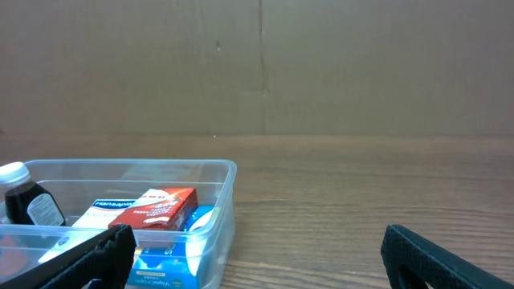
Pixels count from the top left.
Lateral shift needed to align the end effector with the dark bottle located at (33,209) in cm? -> 28.7 centimetres left.
Lateral shift needed to align the end effector with the container located at (81,181) in cm? -> 25.6 centimetres left.
How much distance separates the camera from the container located at (81,181) in cm? -> 38.0 centimetres.
How far should the end effector advance along its axis to be level with the dark bottle located at (33,209) in cm? -> 19.3 centimetres.
